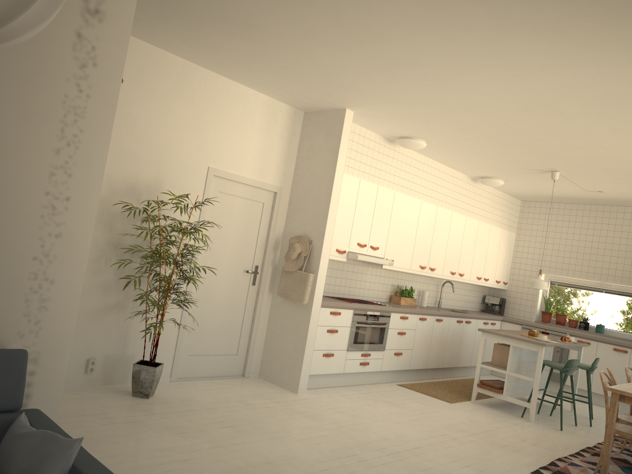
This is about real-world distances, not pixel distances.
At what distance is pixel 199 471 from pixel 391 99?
3458 millimetres

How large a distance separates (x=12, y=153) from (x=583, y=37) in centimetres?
311

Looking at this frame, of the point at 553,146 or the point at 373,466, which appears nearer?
the point at 373,466

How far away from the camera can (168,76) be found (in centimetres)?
478

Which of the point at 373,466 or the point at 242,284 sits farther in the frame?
the point at 242,284

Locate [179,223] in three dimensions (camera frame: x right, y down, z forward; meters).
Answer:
(-1.05, -0.08, 4.24)

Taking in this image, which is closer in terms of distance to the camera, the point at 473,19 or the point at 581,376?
the point at 473,19

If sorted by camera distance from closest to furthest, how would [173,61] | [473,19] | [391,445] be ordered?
1. [473,19]
2. [391,445]
3. [173,61]

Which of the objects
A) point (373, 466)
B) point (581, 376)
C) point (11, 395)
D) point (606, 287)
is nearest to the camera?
point (11, 395)

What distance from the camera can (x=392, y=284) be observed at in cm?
742

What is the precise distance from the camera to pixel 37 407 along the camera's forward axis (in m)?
2.54

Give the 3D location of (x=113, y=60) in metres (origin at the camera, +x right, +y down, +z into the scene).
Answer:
(-0.98, -0.83, 2.64)

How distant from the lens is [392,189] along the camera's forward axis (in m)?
6.69

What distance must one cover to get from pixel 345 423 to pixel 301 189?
2401 millimetres

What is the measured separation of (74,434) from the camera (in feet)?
11.4

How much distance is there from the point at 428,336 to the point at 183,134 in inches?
162

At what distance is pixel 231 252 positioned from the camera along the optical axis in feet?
18.0

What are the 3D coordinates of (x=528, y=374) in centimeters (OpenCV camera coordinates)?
(255, 170, 658)

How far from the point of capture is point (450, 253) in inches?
307

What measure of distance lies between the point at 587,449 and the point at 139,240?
4.54 meters

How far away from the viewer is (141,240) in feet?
15.5

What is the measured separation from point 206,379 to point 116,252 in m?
1.59

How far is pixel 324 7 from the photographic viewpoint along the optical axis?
340 centimetres
